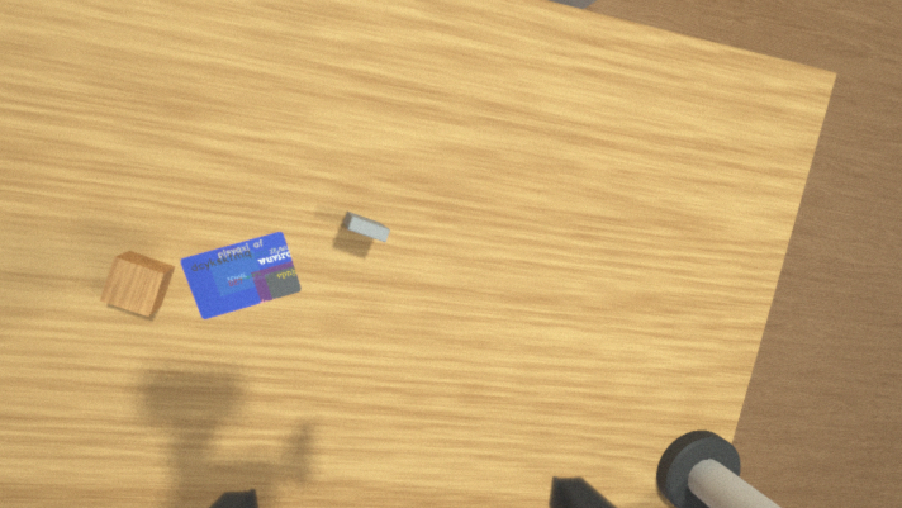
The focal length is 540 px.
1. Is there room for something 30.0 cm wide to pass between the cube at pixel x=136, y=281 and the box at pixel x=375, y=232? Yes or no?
No
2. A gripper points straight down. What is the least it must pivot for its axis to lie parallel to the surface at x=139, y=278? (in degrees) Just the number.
90
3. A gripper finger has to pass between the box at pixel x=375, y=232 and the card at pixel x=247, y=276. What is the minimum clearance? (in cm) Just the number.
5.1
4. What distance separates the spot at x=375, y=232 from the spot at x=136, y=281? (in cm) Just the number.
18.4
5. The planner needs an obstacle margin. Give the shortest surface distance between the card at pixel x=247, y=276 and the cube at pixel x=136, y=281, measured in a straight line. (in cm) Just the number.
0.5
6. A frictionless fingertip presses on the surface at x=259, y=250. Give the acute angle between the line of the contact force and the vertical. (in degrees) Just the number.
0
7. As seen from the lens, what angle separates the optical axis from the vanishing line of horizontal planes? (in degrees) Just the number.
74
